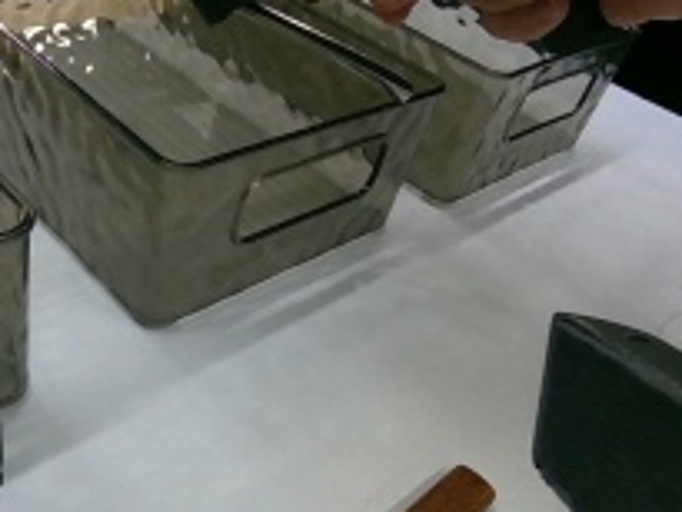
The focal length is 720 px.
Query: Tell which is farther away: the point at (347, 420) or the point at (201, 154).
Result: the point at (201, 154)
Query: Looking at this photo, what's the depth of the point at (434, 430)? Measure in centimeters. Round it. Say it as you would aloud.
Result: twenty-eight centimetres
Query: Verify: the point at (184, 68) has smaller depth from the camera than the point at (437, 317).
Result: no
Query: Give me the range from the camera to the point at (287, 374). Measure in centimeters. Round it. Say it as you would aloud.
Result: twenty-eight centimetres
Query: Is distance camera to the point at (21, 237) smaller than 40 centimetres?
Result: yes
